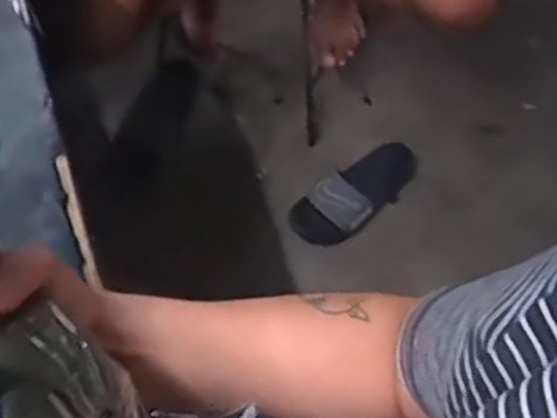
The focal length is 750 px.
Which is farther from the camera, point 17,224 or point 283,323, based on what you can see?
point 17,224

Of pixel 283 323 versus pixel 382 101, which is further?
pixel 382 101

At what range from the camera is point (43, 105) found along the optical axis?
590 mm

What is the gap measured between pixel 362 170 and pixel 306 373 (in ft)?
3.248

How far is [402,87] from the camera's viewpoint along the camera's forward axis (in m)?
1.490

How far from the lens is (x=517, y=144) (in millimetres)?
1526

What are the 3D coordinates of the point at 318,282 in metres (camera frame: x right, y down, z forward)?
(0.074, 0.137, 1.384)

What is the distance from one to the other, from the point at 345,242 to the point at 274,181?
0.178m

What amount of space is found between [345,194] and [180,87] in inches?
14.28

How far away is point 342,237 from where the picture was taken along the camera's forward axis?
1.374 metres

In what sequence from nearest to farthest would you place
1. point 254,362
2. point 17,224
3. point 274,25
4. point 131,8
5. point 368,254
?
point 254,362 → point 17,224 → point 131,8 → point 368,254 → point 274,25

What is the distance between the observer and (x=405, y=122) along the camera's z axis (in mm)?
1524

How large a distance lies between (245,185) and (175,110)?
0.619 feet

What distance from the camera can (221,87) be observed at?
4.660 feet

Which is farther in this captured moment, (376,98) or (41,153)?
(376,98)

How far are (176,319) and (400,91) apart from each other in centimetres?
116.5

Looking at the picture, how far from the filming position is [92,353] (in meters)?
0.332

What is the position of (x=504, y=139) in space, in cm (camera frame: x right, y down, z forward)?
(45.9, -14.1, 152.6)

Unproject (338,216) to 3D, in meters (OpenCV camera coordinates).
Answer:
(0.110, 0.013, 1.366)

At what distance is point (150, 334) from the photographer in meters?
0.399

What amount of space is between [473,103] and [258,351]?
1.209m

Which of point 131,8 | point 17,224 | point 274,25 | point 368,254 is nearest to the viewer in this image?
point 17,224

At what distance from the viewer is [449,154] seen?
1502 millimetres
